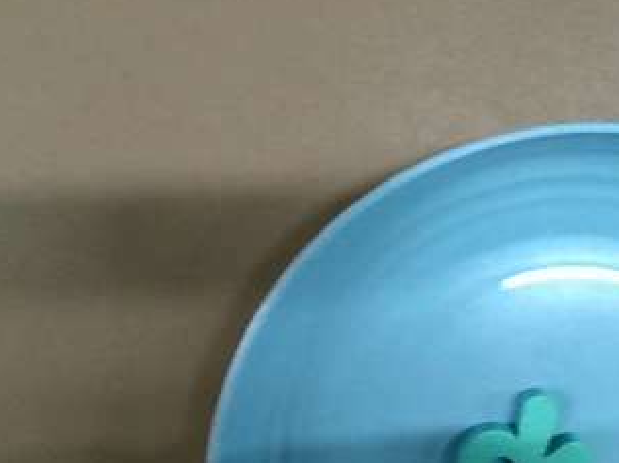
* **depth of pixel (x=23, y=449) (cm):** 24
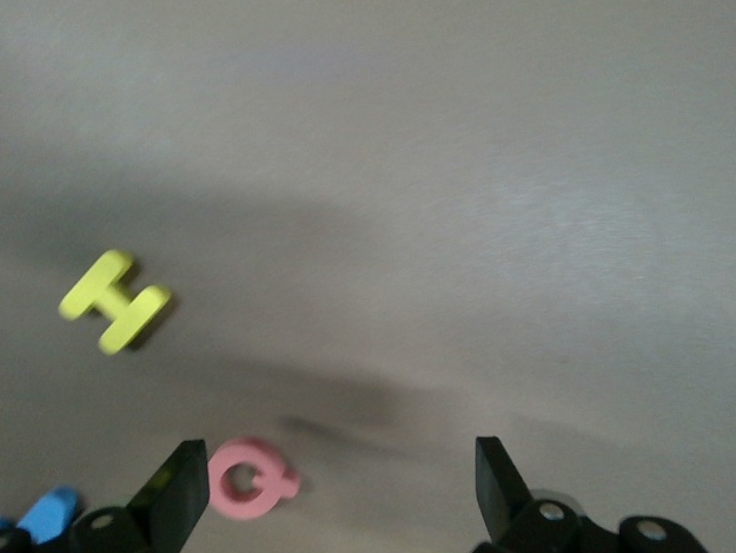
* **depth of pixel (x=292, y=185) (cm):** 18
